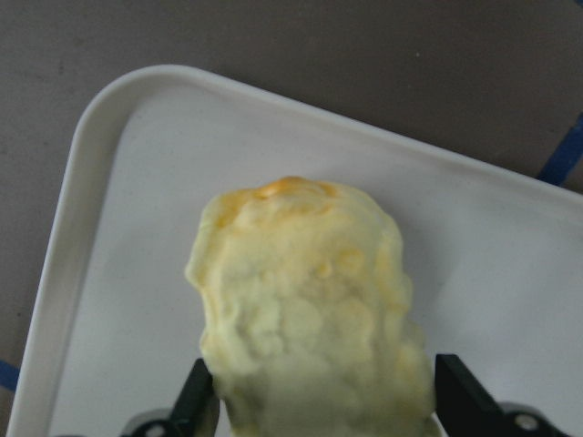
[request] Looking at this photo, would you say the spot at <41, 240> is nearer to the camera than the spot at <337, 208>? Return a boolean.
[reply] false
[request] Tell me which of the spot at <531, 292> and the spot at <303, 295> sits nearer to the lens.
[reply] the spot at <303, 295>
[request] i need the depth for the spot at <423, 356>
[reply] approximately 12.7 cm
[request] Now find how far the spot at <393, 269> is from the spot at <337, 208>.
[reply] approximately 2.4 cm
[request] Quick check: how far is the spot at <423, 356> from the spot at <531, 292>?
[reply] approximately 6.4 cm
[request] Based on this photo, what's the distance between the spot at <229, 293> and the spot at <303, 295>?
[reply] approximately 2.2 cm
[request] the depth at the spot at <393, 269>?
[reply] approximately 12.4 cm
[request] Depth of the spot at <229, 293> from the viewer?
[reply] approximately 12.3 cm
